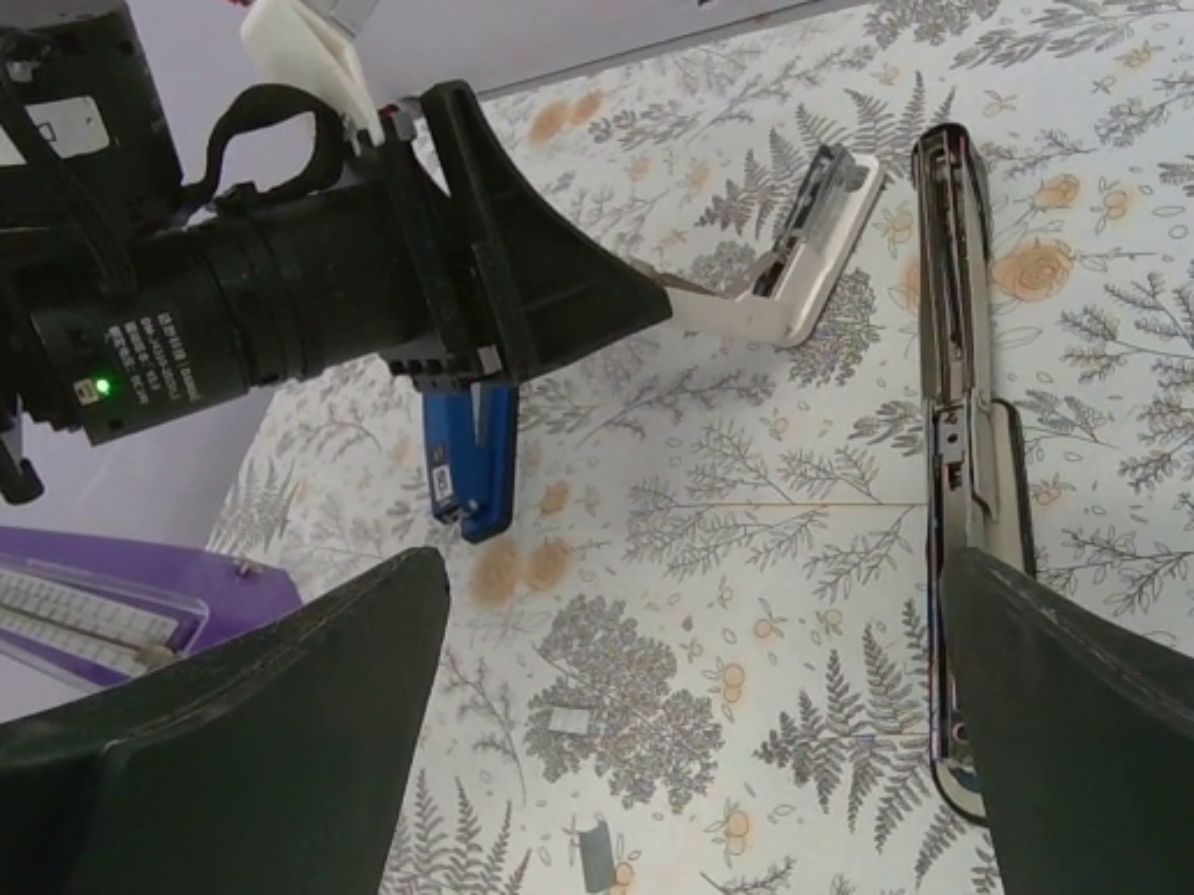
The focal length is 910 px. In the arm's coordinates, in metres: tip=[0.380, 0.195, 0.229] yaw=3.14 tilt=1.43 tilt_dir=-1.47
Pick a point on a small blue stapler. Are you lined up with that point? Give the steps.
Small blue stapler: at (471, 425)
Going straight down, the gripper lands at: (1077, 774)
Gap right in the picture: about -0.289 m
Gap up in the picture: about 0.221 m
Picture right, in the arm's axes = (cos(yaw), sin(yaw)) = (cos(3.14), sin(3.14)) = (-1.000, 0.002)
Picture up, in the arm's axes = (-sin(yaw), cos(yaw)) = (-0.002, -1.000)
Move = gap right * picture right + gap up * picture up = -0.289 * (-1.000, 0.002) + 0.221 * (-0.002, -1.000) = (0.289, -0.222) m
Target = tip + move = (0.380, 0.195) + (0.289, -0.222) = (0.669, -0.027) m
Distance to move = sqrt(0.289^2 + (-0.222)^2) = 0.364 m
Lined up (within 0.02 m)? 0.364 >= 0.02, so no
